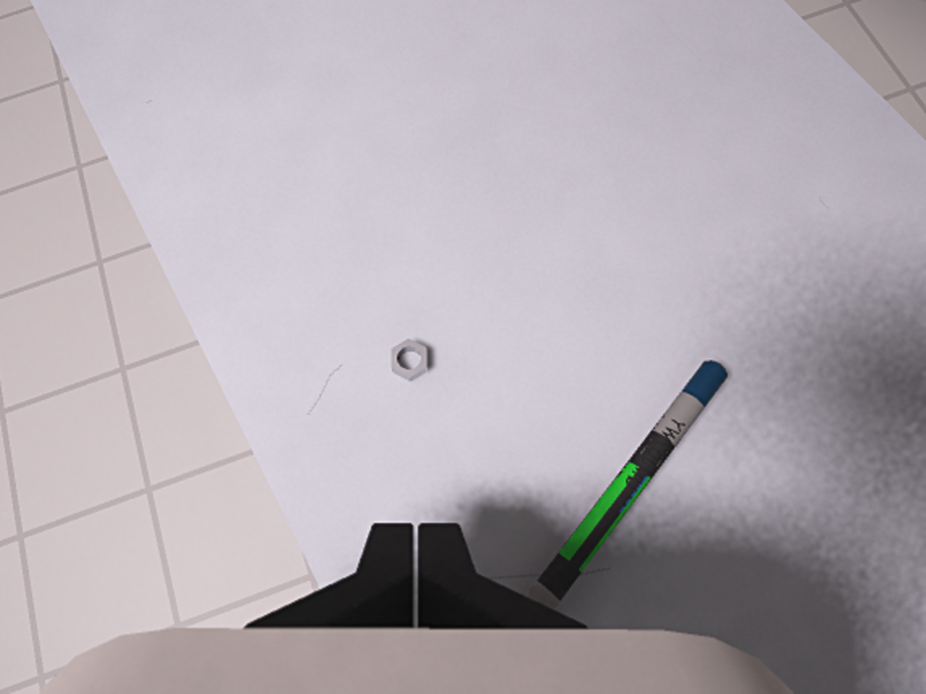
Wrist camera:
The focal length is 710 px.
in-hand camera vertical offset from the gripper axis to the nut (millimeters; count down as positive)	-27
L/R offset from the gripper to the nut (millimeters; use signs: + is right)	-4
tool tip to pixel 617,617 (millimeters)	62
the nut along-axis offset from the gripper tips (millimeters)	63
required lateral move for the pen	right
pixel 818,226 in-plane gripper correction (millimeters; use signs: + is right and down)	(115, -59)
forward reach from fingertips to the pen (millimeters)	36
